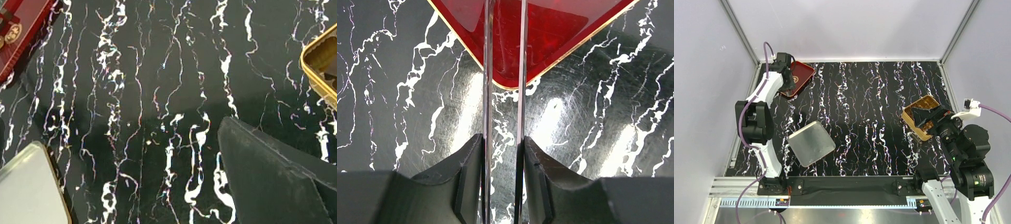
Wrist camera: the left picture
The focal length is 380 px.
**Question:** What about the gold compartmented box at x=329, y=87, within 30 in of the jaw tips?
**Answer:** yes

